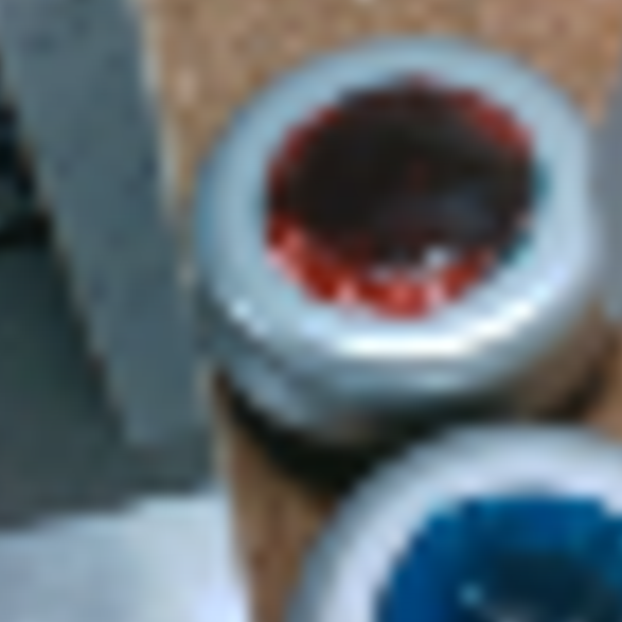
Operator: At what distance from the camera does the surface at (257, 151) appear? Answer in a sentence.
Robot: It's about 29.3 cm away.
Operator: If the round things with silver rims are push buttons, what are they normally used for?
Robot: Push buttons are normally pressed to switch something on or off or to trigger an action.
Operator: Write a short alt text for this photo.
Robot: A blurry close-up of two round, silver-rimmed objects with coloured centres on a brown surface.
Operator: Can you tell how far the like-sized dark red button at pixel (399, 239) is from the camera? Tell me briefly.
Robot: Maybe 28.0 cm.
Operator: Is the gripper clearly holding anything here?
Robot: No, nothing is clearly being held by a gripper in this photo.
